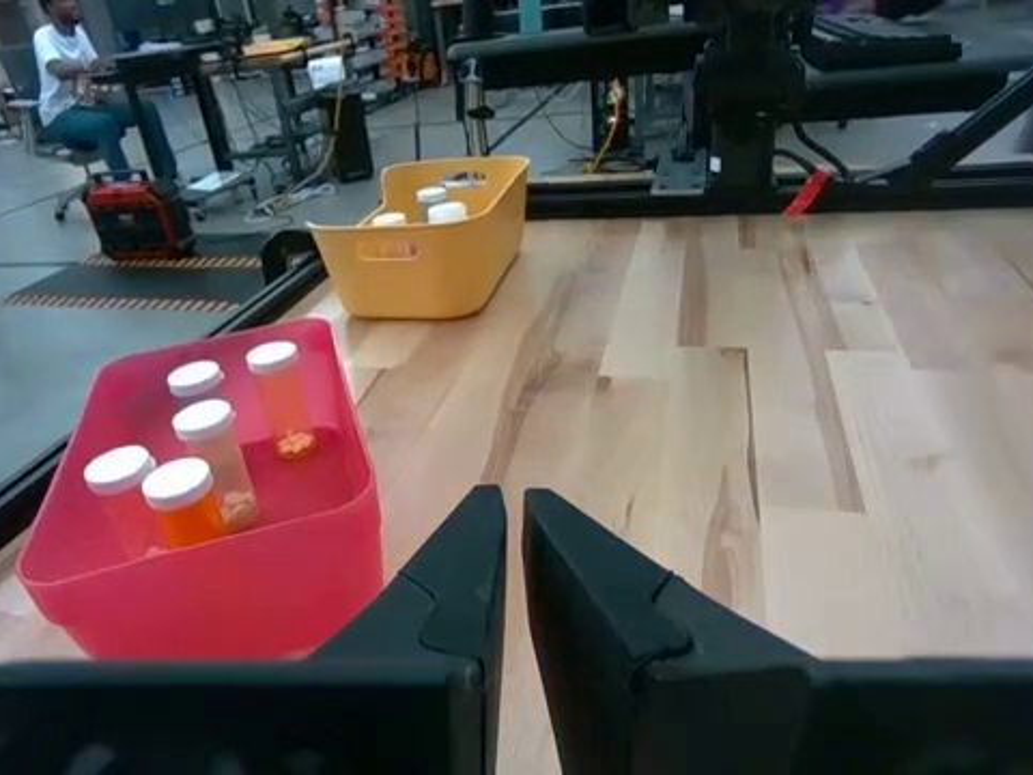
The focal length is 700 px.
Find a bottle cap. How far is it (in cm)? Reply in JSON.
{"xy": [203, 420], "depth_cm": 32.2}
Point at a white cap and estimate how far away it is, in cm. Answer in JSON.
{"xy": [117, 470], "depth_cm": 29.0}
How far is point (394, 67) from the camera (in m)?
4.475
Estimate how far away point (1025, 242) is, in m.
0.524
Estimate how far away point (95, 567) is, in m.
0.273
